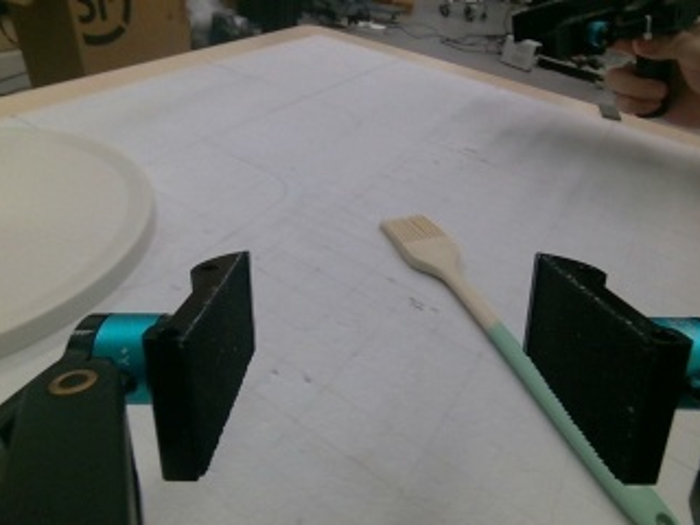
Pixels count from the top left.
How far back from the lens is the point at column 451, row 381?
approximately 21.2 centimeters
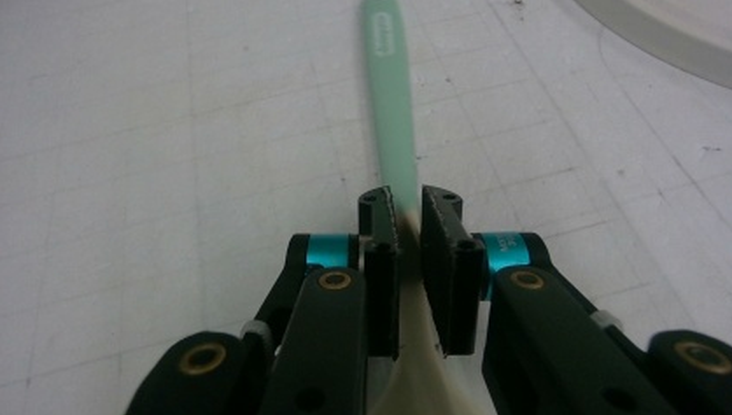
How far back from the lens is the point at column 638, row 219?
approximately 11.2 centimeters
